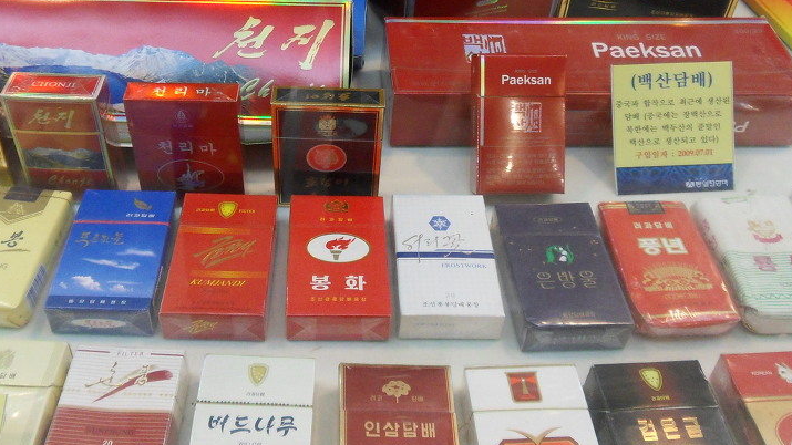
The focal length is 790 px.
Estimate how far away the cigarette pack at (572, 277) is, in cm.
45.5
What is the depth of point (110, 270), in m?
0.440
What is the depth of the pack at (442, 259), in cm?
45.9
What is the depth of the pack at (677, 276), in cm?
45.9
